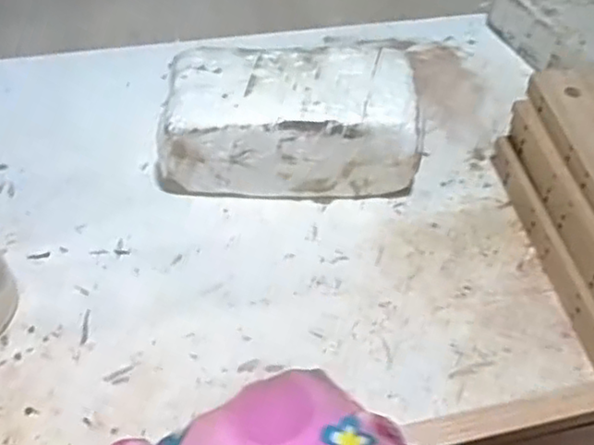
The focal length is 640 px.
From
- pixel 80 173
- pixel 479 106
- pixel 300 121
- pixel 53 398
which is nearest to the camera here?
pixel 53 398

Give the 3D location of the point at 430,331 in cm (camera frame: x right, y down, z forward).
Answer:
(11.5, 9.5, 55.8)

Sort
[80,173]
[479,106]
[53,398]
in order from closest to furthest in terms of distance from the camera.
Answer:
1. [53,398]
2. [80,173]
3. [479,106]

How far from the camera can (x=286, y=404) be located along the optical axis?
225 mm

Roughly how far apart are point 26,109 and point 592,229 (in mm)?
603

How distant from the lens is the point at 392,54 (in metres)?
0.631

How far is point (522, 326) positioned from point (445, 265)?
0.285 ft

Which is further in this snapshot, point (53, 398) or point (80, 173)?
point (80, 173)

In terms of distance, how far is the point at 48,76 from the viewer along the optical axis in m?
0.761

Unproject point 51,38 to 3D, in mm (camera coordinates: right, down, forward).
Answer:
(-325, -243, 847)

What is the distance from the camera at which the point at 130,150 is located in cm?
69.8

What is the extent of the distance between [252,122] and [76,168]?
0.735 ft

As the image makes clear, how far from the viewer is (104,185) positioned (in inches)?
26.22

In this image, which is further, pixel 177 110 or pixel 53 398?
pixel 177 110

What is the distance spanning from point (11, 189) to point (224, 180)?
23.0 centimetres

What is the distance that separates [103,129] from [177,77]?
14.5 centimetres

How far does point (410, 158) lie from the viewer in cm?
60.0

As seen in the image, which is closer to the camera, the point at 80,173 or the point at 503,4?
the point at 80,173

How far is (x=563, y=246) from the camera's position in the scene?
56.6 centimetres

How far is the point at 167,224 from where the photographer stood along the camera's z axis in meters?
0.631

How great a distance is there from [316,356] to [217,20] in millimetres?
525

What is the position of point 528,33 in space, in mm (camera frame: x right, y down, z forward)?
(280, -228, 779)

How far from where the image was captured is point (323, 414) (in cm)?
22.3
